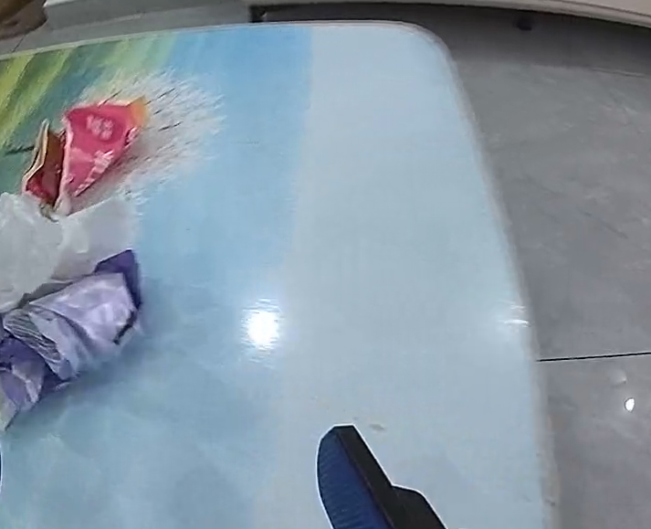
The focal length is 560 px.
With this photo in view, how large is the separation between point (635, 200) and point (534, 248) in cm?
29.3

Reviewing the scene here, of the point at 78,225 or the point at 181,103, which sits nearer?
the point at 78,225

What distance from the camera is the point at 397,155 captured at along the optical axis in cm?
26.3

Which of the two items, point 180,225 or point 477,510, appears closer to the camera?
point 477,510

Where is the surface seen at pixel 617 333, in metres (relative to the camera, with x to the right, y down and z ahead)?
(0.449, 0.093, 0.760)

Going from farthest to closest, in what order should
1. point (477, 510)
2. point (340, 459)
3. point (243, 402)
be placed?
point (243, 402), point (477, 510), point (340, 459)

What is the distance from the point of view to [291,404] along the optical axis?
18.0 cm

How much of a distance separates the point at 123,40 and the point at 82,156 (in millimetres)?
162

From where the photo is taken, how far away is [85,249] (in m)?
0.173

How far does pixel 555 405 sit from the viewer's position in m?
0.686

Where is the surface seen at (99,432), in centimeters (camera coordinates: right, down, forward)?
(-7.3, 5.6, 17.0)

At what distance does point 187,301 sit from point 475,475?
0.396 ft

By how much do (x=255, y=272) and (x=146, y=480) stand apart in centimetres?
9.0

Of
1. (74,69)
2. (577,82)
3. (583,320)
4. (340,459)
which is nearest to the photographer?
(340,459)

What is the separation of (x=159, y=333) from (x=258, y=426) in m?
0.053

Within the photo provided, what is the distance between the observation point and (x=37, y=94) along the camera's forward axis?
0.314 m

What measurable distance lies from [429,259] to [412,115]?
0.097 metres

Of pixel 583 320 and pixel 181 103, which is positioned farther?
pixel 583 320

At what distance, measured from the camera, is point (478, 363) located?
0.191 m

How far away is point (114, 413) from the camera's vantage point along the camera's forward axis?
0.175m

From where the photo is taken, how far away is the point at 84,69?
1.083 feet

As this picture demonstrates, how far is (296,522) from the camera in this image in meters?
0.154

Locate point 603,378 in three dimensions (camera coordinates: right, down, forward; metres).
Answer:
(0.402, 0.147, 0.711)
